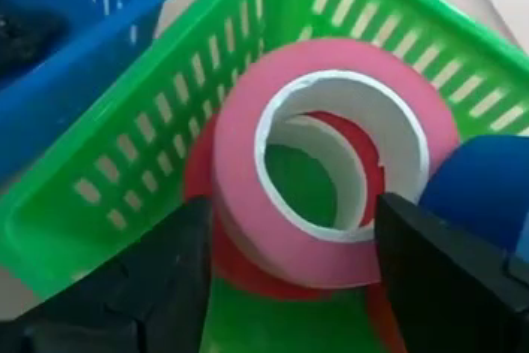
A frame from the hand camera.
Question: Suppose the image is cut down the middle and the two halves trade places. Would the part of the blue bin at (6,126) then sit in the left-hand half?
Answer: No

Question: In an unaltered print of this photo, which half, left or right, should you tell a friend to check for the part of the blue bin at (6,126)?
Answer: Left

